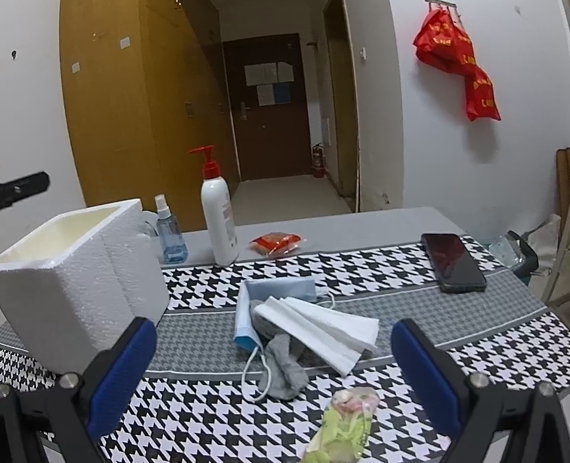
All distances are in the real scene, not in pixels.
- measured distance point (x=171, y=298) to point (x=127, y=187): 52 inches
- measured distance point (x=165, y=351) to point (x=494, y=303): 17 inches
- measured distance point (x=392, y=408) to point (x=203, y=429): 7 inches
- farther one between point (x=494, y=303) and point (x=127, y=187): point (x=127, y=187)
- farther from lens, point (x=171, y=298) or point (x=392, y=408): point (x=171, y=298)
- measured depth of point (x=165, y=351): 12 inches
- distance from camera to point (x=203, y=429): 8 inches
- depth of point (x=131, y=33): 42 inches
